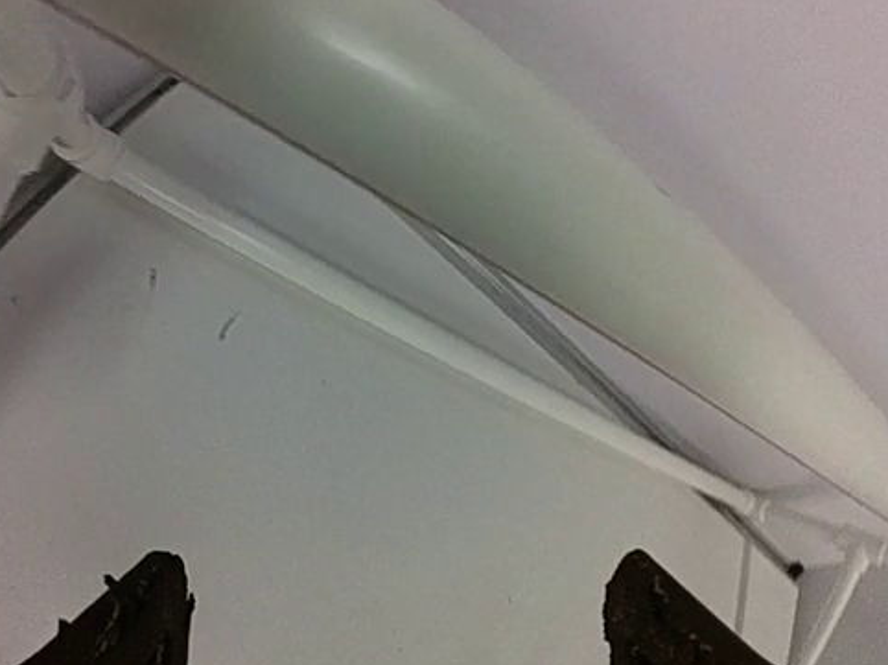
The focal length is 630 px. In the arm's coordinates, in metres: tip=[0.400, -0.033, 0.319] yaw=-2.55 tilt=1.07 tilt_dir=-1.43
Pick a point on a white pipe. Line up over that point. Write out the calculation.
White pipe: at (8, 139)
Spot straight below the gripper: (80, 540)
Error right in the picture ≈ -0.085 m
Error up in the picture ≈ 0.132 m
Picture right, in the arm's axes = (cos(yaw), sin(yaw)) = (cos(-2.55), sin(-2.55)) = (-0.830, -0.558)
Picture up, in the arm's axes = (-sin(yaw), cos(yaw)) = (0.558, -0.830)
Move = error right * picture right + error up * picture up = -0.085 * (-0.830, -0.558) + 0.132 * (0.558, -0.830) = (0.144, -0.062) m
New position = tip + move = (0.400, -0.033) + (0.144, -0.062) = (0.544, -0.095) m
Length of the move = sqrt(0.144^2 + (-0.062)^2) = 0.157 m
Lined up to begin with (within 0.02 m)? 0.157 >= 0.02, so no
